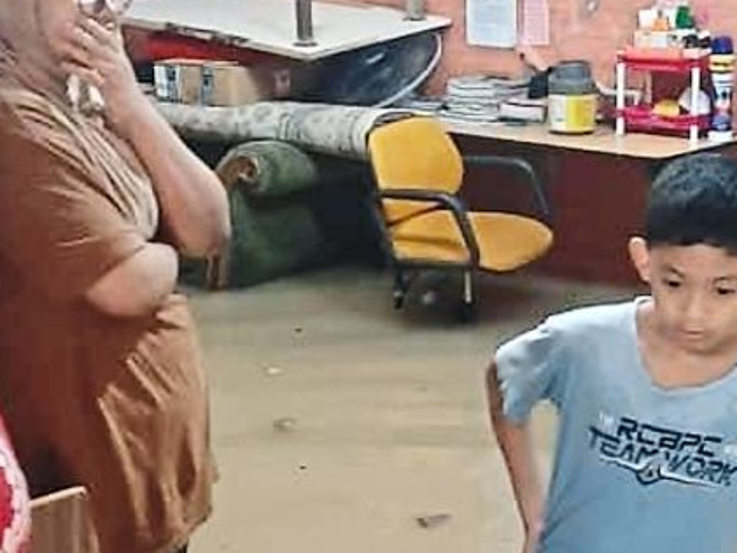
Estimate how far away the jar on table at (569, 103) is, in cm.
589.8
